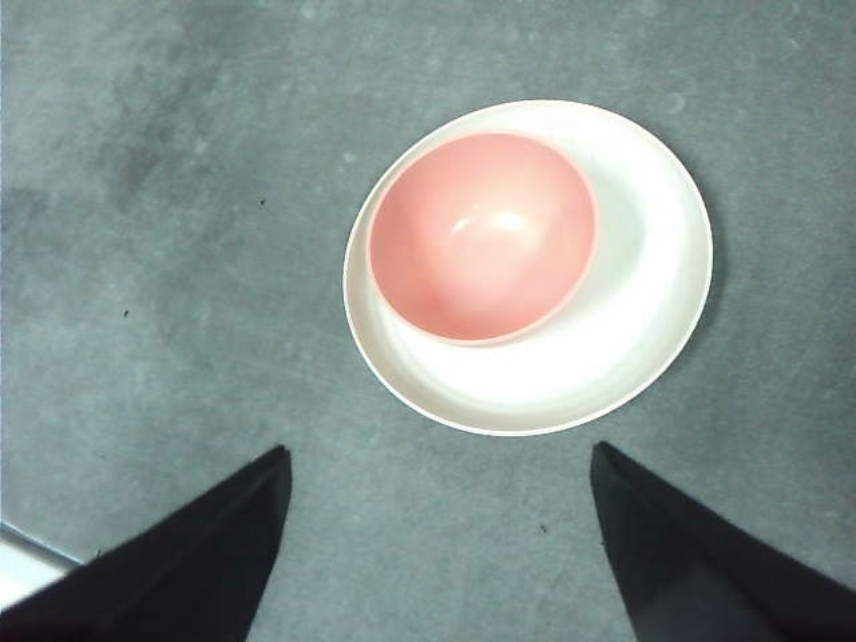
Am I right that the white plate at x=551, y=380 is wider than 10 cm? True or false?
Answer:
true
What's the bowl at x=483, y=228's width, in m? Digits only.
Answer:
0.117
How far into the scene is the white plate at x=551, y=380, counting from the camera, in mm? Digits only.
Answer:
322
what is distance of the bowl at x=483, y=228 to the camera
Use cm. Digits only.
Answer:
36.7
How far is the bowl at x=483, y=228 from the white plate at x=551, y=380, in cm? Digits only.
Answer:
10.5
